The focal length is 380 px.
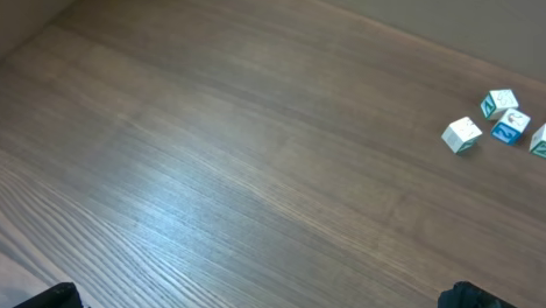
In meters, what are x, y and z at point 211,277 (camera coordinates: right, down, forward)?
(-0.070, 0.138, 0.419)

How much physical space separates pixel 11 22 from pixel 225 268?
52.0 centimetres

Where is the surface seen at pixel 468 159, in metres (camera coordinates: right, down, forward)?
(0.260, 0.007, 0.503)

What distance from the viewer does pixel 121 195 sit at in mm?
473

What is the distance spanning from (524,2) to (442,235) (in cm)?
33.3

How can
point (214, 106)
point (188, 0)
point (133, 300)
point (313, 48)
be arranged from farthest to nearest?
1. point (188, 0)
2. point (313, 48)
3. point (214, 106)
4. point (133, 300)

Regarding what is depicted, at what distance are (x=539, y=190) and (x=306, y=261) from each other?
1.032 feet

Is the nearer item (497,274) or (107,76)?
(497,274)

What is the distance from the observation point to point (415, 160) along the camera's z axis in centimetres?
50.3

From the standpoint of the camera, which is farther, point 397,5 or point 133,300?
point 397,5

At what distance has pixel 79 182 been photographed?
482mm

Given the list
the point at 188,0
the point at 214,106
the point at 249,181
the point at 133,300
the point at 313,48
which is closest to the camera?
the point at 133,300

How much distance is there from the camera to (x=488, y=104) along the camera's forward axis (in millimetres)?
533

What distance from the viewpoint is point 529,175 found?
49.1cm

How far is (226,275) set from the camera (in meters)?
0.420

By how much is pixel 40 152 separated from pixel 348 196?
1.368 ft

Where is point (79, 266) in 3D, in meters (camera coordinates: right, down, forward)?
(-0.224, 0.130, 0.426)

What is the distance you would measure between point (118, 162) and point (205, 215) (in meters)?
0.144

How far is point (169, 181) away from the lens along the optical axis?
48.3 cm

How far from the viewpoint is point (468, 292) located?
0.086 m

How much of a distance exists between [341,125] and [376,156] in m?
0.066

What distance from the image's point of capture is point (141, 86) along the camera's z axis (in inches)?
22.33

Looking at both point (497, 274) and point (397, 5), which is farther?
point (397, 5)
